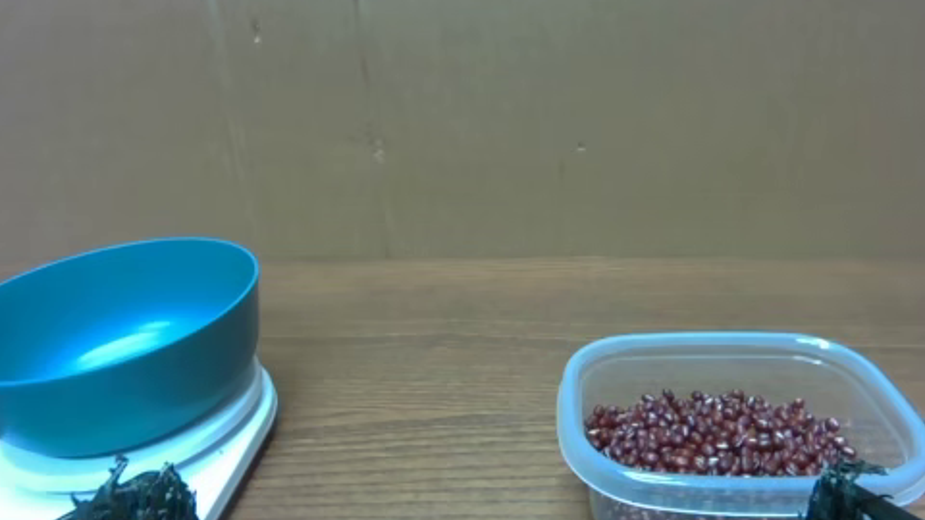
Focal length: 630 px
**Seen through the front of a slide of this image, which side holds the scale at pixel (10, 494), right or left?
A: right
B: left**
B

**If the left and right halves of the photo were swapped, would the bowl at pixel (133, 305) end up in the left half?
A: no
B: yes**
A

